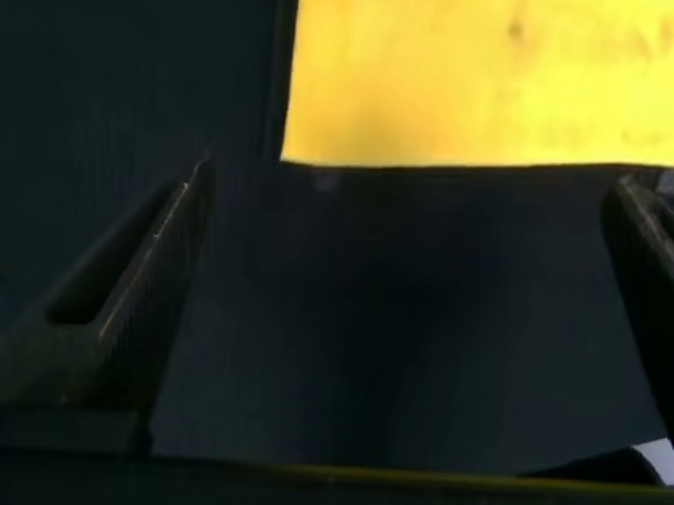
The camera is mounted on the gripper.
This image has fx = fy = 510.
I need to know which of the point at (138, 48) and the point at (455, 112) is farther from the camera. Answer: The point at (455, 112)
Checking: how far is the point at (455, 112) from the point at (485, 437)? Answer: Around 7.8in
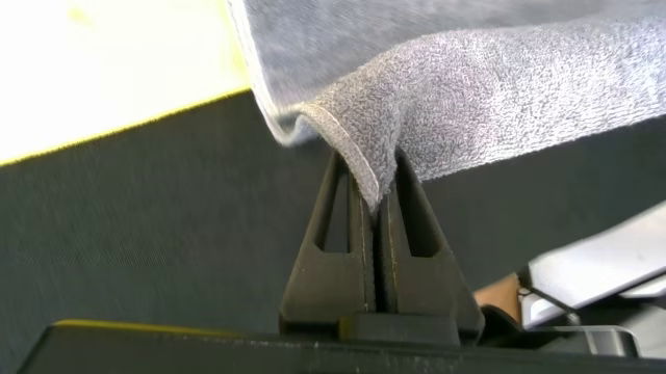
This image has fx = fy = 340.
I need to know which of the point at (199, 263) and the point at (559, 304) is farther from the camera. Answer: The point at (559, 304)
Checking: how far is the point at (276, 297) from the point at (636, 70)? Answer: Around 9.8in
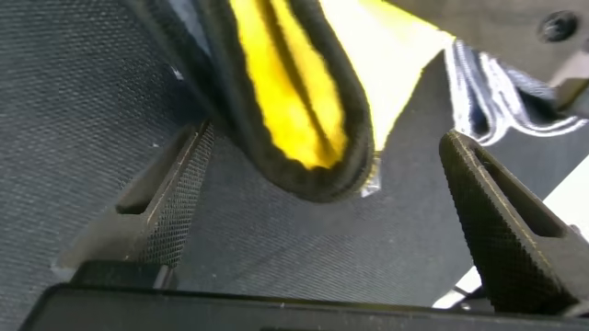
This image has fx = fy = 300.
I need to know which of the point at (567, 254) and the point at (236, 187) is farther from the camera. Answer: The point at (236, 187)
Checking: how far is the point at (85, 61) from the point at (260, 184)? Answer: Around 3.2in
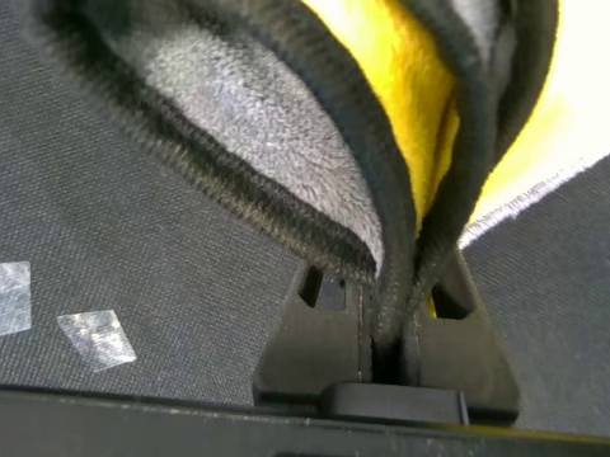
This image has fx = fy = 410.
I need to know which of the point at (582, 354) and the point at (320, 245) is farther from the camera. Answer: The point at (582, 354)
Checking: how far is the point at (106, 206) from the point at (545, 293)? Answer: Around 6.6in
